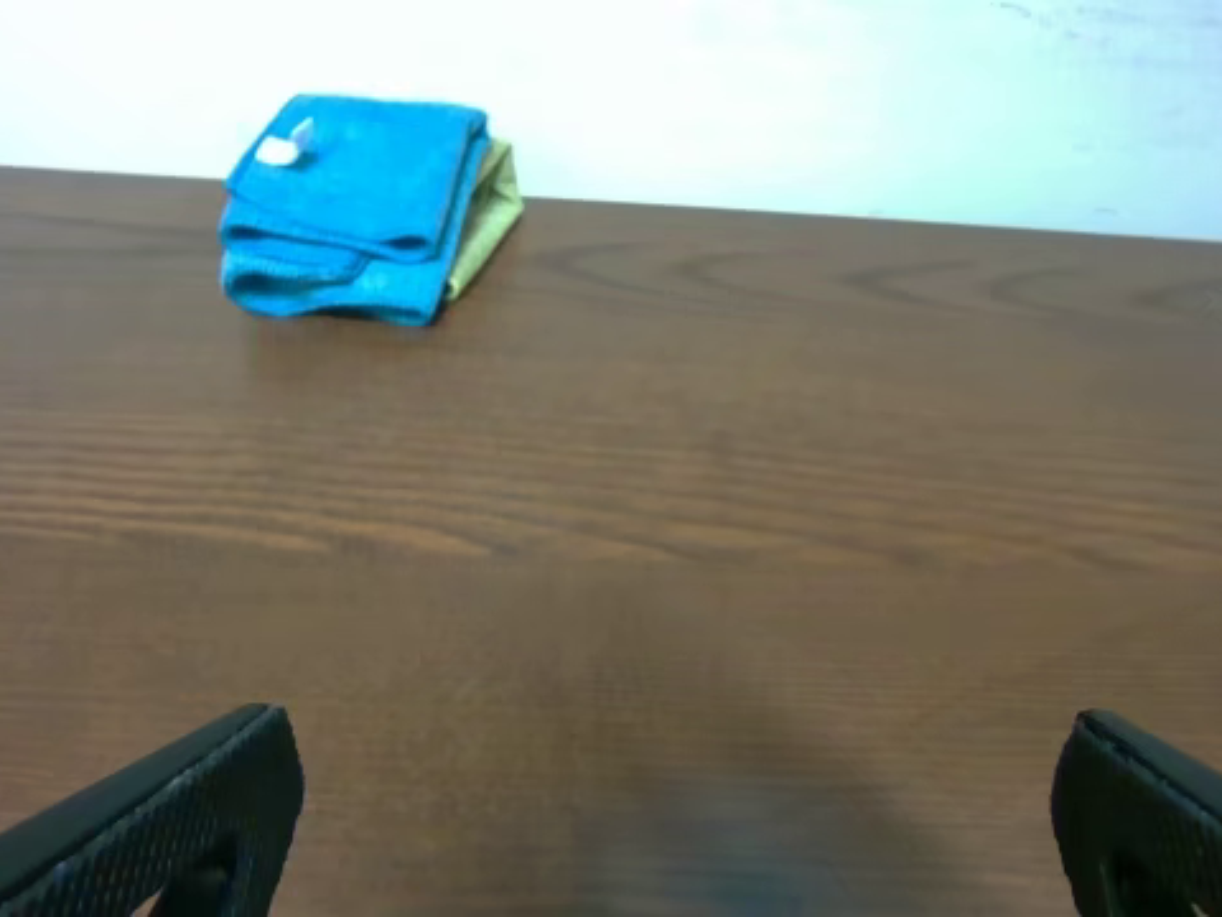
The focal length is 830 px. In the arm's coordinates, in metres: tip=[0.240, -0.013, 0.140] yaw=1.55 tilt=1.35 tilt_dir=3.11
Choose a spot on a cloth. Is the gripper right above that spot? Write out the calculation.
Cloth: pixel (344, 220)
Where the gripper would land: below the picture
Error right in the picture ≈ -0.166 m
Error up in the picture ≈ 0.364 m
Picture right, in the arm's axes = (cos(yaw), sin(yaw)) = (cos(1.55), sin(1.55)) = (0.021, 1.000)
Picture up, in the arm's axes = (-sin(yaw), cos(yaw)) = (-1.000, 0.021)
Move = error right * picture right + error up * picture up = -0.166 * (0.021, 1.000) + 0.364 * (-1.000, 0.021) = (-0.367, -0.158) m
Target = tip + move = (0.240, -0.013) + (-0.367, -0.158) = (-0.127, -0.171) m
Length of the move = sqrt((-0.367)^2 + (-0.158)^2) = 0.400 m
Lined up (within 0.02 m)? 0.400 >= 0.02, so no
